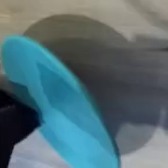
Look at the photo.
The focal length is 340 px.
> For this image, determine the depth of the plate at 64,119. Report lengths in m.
0.246 metres
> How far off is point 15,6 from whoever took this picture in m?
0.239 metres
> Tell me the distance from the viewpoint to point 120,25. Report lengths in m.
0.212 metres
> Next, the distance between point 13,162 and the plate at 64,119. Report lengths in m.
0.101 metres
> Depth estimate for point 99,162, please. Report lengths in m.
0.225 metres
